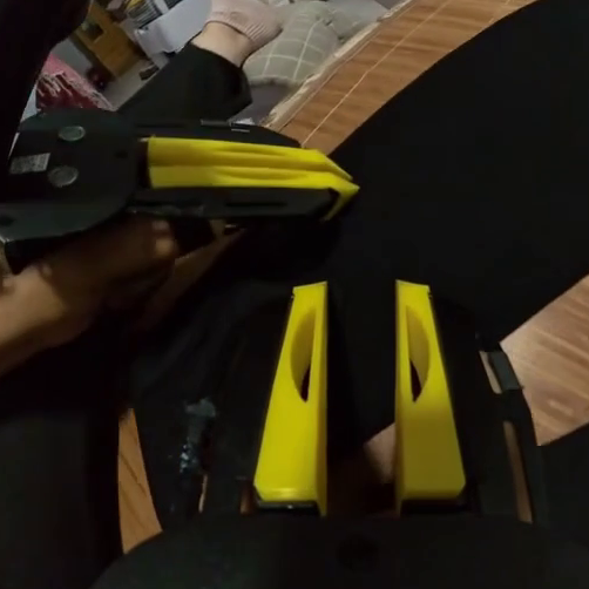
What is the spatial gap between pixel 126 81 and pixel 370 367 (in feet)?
15.796

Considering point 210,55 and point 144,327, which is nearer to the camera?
point 144,327

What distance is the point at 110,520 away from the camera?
10.74 inches

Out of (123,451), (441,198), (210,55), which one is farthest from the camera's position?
(210,55)

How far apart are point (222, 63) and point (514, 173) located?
1.745 feet

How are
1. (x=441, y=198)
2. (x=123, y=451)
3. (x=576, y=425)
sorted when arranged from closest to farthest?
(x=576, y=425) < (x=441, y=198) < (x=123, y=451)

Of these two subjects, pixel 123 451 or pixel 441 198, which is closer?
pixel 441 198

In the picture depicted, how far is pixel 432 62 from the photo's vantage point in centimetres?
29.5

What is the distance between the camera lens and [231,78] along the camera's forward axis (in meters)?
0.517

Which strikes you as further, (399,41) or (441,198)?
(399,41)

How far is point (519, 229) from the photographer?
18.2 centimetres

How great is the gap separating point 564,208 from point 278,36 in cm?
67.4

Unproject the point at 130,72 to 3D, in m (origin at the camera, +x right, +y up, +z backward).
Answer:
(-2.280, 2.835, -3.561)

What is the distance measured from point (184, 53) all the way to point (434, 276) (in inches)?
22.51

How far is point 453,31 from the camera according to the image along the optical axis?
1.000 feet

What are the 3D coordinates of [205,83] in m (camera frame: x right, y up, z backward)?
(-0.157, 0.334, -0.471)

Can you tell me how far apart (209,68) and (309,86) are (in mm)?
228

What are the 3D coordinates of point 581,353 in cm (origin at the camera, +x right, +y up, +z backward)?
(18.1, -3.8, -15.5)

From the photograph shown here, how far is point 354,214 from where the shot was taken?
0.246m

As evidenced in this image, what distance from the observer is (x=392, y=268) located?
0.705 ft

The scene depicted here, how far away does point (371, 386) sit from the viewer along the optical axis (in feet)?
0.637

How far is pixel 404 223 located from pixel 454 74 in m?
0.171

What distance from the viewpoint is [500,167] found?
199mm
